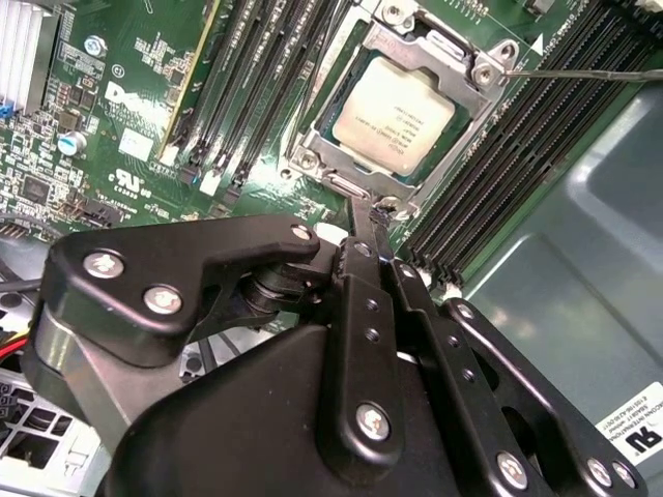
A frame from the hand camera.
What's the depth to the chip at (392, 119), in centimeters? 17.6
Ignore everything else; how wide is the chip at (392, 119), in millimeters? 44
